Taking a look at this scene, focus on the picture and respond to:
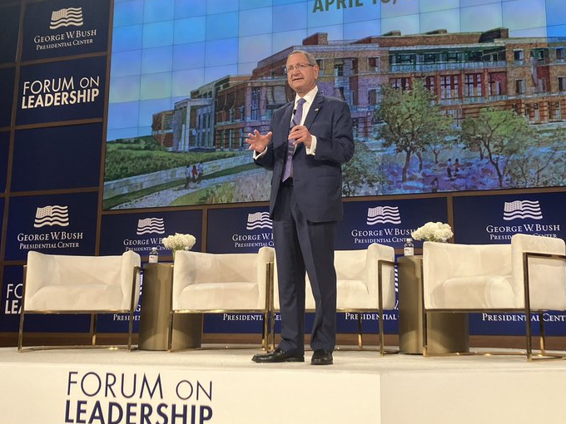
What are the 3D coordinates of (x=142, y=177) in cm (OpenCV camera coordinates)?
(-141, -36, 781)

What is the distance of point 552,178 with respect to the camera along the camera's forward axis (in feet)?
20.7

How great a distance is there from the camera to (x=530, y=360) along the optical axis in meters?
3.93

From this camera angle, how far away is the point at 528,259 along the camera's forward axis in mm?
4002

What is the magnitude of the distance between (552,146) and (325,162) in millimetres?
3548

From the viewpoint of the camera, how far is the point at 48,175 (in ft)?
27.2

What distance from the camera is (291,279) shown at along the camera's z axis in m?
3.54

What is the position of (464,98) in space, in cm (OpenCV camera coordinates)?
(161, -101, 662)

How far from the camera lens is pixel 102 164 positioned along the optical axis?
26.3 feet

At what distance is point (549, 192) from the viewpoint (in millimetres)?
6313

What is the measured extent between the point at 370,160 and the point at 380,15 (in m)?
1.39

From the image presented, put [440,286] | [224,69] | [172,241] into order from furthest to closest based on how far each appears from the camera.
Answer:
[224,69]
[172,241]
[440,286]

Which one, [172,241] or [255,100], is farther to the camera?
[255,100]

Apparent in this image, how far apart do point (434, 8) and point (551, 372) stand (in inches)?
173

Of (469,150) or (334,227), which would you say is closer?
(334,227)

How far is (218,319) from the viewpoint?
741 cm

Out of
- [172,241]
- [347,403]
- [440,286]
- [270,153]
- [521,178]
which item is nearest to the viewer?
[347,403]

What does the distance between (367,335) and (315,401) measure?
12.3 feet

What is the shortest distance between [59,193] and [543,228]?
4.92 m

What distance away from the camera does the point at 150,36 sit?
26.2 ft

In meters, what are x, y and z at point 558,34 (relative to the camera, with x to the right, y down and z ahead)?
(2.38, -1.53, 6.36)

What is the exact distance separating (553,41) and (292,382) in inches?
176

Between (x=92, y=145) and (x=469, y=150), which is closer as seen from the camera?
(x=469, y=150)
